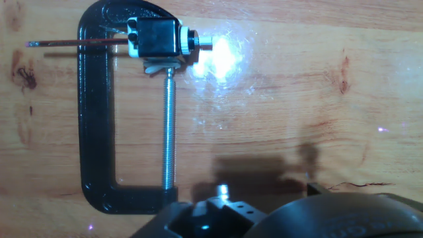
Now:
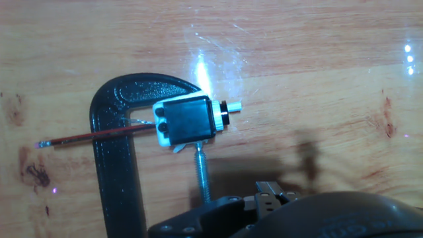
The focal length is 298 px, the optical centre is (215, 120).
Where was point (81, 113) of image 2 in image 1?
[71, 28]
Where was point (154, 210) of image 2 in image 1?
[124, 125]
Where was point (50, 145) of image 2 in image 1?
[38, 45]
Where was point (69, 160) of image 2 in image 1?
[55, 69]
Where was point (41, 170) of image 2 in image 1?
[30, 73]
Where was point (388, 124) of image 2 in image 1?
[343, 81]
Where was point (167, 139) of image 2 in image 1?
[136, 51]
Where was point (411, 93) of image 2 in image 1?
[369, 56]
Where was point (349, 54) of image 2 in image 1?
[318, 12]
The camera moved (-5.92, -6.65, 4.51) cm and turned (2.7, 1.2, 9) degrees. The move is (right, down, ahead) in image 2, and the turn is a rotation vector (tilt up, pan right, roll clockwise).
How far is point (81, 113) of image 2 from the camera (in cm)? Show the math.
Same point in image 1: (71, 28)
Lens distortion: small
With the camera's turn undone = (71, 28) rotated by (-2.7, -1.2, -9) degrees = (53, 66)
Parallax in y = 66 - 113 = -47 px
Pixels from centre = 66 - 120 = -54 px
Depth = (focal length × move down - pixels from centre × move ahead) / parallax = (298 × (-6.65) - (-54) × 4.51) / (-47) = (-1981.7 - (-243.54)) / (-47) = -1738.16 / (-47) = 37.0 cm
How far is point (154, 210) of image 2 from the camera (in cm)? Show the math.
Same point in image 1: (124, 125)
Lens distortion: small
With the camera's turn undone = (124, 125) rotated by (-2.7, -1.2, -9) degrees = (120, 154)
Parallax in y = 154 - 210 = -56 px
Pixels from centre = 154 - 120 = 34 px
Depth = (focal length × move down - pixels from centre × move ahead) / parallax = (298 × (-6.65) - 34 × 4.51) / (-56) = (-1981.7 - 153.34) / (-56) = -2135.04 / (-56) = 38.1 cm
